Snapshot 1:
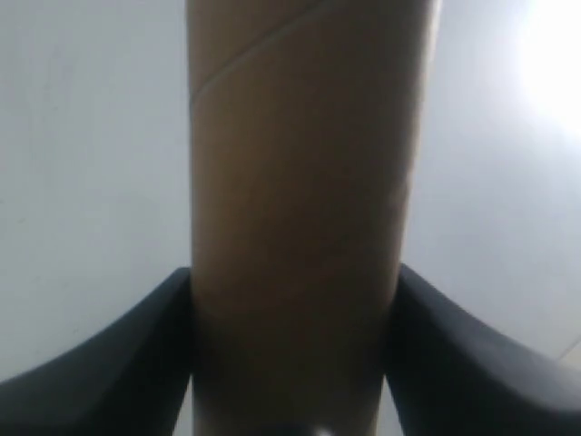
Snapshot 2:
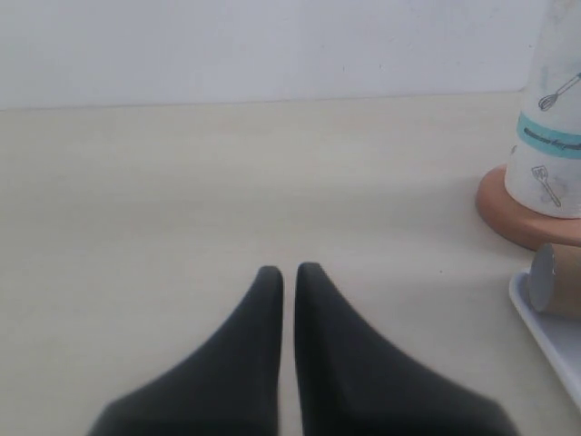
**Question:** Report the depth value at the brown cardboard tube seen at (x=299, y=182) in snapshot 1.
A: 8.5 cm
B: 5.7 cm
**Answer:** A

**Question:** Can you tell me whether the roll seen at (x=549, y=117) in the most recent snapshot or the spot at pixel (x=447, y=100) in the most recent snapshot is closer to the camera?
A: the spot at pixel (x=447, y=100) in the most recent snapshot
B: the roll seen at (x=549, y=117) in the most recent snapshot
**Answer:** B

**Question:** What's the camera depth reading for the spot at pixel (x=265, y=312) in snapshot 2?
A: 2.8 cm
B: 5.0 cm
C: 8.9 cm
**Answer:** C

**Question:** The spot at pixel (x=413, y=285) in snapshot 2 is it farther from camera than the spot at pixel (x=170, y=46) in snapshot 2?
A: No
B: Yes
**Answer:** A

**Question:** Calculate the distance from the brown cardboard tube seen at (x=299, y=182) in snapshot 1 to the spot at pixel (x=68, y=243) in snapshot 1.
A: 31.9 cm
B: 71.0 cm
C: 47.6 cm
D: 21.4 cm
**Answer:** C

